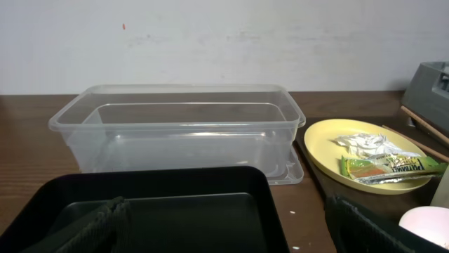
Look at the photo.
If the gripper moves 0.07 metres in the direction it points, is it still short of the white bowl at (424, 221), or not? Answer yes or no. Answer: Yes
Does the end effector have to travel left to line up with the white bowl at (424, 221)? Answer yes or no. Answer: No
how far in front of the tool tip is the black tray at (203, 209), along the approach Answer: 14.4 centimetres
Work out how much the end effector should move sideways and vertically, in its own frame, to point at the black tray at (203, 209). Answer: Left 2.9 centimetres; down 15.0 centimetres
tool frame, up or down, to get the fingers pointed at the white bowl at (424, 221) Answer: Down
